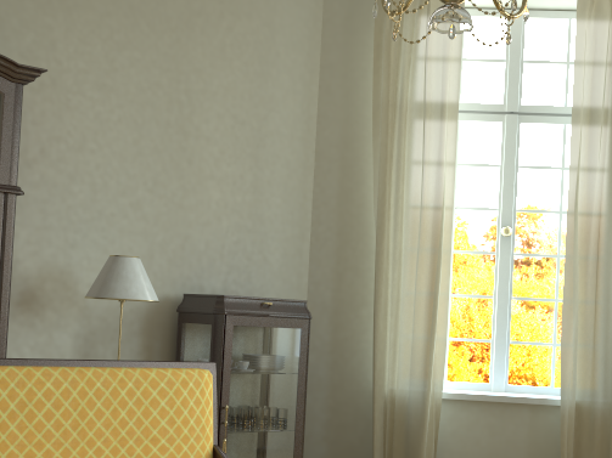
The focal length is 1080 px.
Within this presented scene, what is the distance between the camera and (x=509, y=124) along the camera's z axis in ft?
23.3

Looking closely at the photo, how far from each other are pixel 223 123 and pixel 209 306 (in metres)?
1.23

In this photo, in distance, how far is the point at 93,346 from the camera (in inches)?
236

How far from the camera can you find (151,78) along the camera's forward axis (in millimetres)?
6287

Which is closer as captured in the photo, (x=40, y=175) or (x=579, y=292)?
(x=40, y=175)

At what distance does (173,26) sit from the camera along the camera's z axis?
638cm

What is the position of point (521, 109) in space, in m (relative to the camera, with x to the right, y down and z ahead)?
(1.42, -0.78, 7.10)

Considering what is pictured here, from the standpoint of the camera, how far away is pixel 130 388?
4.02 metres

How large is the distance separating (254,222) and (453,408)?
67.0 inches

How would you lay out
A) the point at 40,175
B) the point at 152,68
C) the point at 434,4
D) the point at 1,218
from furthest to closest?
the point at 434,4, the point at 152,68, the point at 40,175, the point at 1,218

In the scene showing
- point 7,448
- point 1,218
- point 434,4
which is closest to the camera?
point 7,448

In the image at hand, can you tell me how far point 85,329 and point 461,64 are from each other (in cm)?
304

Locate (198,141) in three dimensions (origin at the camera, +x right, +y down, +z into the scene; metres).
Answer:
(-0.63, -0.51, 6.46)

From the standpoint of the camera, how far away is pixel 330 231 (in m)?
6.91

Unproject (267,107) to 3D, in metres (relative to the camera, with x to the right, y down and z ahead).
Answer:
(-0.24, -0.75, 6.76)

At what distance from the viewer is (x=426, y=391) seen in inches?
254

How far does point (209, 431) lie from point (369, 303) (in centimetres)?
275

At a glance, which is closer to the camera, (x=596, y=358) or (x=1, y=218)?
(x=1, y=218)

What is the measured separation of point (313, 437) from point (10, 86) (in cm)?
292

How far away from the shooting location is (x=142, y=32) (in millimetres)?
6264

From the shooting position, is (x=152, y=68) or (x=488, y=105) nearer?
(x=152, y=68)

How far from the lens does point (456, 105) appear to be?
6693mm

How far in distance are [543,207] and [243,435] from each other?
2555 mm
